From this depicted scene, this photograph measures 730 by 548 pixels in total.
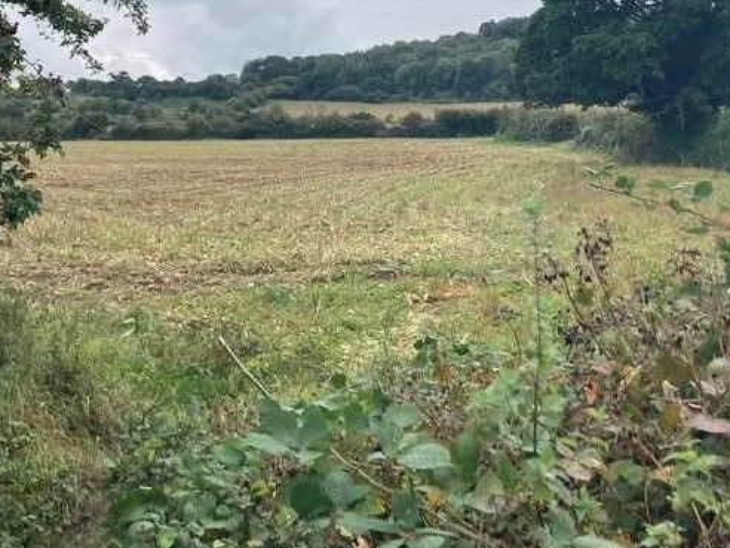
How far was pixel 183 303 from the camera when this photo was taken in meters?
12.3

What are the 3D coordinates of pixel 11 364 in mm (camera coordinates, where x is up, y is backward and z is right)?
(-603, -7126, -2361)

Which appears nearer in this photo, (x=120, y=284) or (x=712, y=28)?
(x=120, y=284)

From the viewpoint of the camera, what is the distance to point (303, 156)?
46576 millimetres

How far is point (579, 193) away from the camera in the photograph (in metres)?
25.7

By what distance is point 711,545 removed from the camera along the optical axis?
266 centimetres

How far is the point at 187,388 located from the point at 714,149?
32.5 metres

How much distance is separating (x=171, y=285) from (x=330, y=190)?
16.6 meters

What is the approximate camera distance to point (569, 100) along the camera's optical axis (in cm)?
3836

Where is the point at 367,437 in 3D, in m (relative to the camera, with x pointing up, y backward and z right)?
(-0.46, -3.02, 0.01)

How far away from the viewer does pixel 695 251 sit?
435cm

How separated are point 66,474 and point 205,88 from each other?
69.6m

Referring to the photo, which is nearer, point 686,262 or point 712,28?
point 686,262

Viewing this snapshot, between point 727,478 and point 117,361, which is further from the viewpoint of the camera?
point 117,361

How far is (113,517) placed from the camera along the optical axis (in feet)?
12.7

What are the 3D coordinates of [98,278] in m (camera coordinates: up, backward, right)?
(-0.06, -14.34, -3.59)

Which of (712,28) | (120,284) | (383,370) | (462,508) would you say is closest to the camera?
(462,508)

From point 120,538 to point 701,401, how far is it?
2.20 metres

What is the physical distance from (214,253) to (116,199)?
11455 millimetres

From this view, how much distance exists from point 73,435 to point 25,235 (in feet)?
39.1

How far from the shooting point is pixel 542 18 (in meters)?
39.8

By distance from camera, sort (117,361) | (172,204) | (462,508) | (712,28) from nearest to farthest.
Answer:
(462,508) < (117,361) < (172,204) < (712,28)

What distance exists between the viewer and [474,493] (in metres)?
2.62
